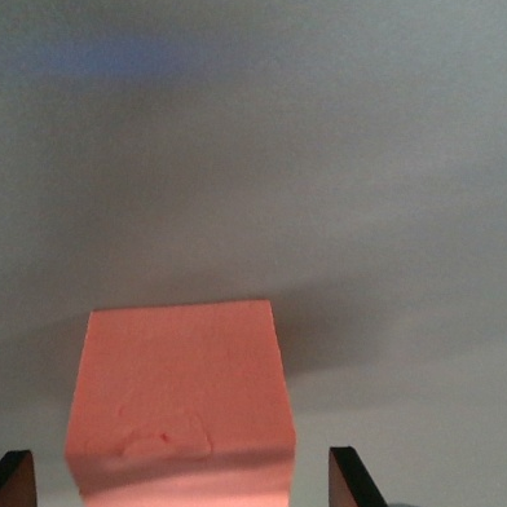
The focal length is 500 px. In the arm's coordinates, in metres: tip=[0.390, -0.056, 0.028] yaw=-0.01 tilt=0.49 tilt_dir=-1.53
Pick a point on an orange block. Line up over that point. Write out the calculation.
Orange block: at (183, 424)
Going straight down, the gripper lands at: (183, 462)
Gap right in the image ≈ 0.002 m
Gap up in the image ≈ 0.034 m
Image right, in the arm's axes = (cos(yaw), sin(yaw)) = (cos(-0.01), sin(-0.01)) = (1.000, -0.010)
Image up, in the arm's axes = (-sin(yaw), cos(yaw)) = (0.010, 1.000)
Move = gap right × image right + gap up × image up = 0.002 × (1.000, -0.010) + 0.034 × (0.010, 1.000) = (0.002, 0.034) m
Goal = tip + move = (0.390, -0.056) + (0.002, 0.034) = (0.392, -0.022) m
Length of the move = √(0.002² + 0.034²) = 0.034 m
Lined up before moving (within 0.02 m)? 0.034 ≥ 0.02, so no
